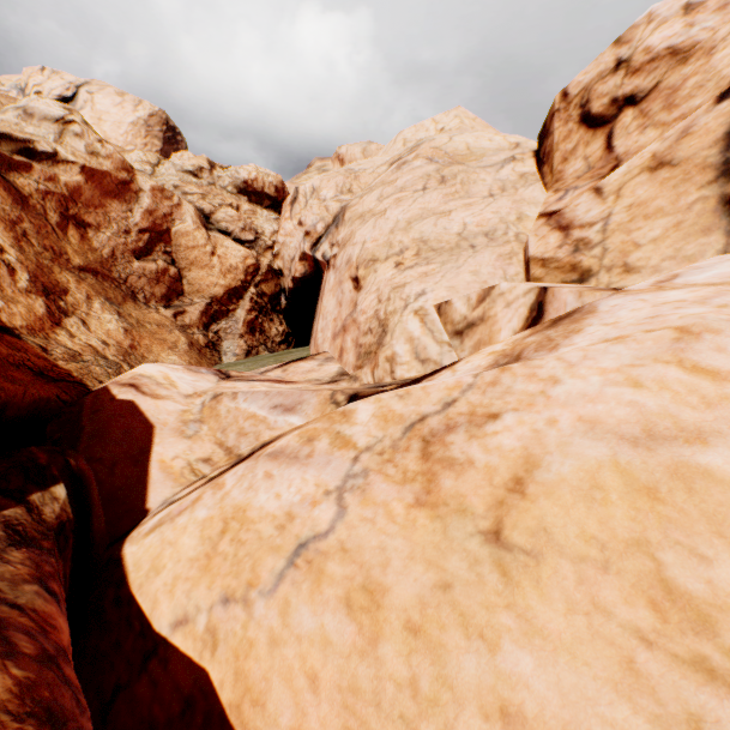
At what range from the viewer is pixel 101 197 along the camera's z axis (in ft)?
47.4

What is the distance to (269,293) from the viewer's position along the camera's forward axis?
20639 millimetres

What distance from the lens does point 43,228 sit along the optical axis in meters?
12.2

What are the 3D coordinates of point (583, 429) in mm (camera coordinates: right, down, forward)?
(2033, 607, 3581)

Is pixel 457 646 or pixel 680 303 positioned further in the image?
pixel 680 303

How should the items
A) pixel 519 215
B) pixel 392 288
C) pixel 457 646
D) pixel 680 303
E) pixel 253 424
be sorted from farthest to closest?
pixel 519 215 > pixel 392 288 > pixel 253 424 > pixel 680 303 > pixel 457 646

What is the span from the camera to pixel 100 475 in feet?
22.7

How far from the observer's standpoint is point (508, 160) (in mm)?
13967

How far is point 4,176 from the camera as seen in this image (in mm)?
11433

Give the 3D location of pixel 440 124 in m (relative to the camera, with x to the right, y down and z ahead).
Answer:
(4.40, -14.04, 22.73)

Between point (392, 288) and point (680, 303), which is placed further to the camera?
point (392, 288)

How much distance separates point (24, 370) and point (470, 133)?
59.1 ft

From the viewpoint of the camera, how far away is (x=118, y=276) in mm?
15015

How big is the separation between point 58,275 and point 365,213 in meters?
10.3

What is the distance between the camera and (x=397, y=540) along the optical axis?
370cm

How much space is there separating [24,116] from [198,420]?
13334 millimetres

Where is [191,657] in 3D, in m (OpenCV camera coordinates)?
(-1.71, 2.87, 3.69)

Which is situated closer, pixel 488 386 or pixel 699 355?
pixel 699 355

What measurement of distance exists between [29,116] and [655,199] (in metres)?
18.9

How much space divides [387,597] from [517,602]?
105cm

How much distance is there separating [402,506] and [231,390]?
742 cm

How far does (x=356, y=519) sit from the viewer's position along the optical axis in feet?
13.4

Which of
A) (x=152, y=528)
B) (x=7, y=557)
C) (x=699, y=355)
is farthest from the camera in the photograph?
(x=152, y=528)
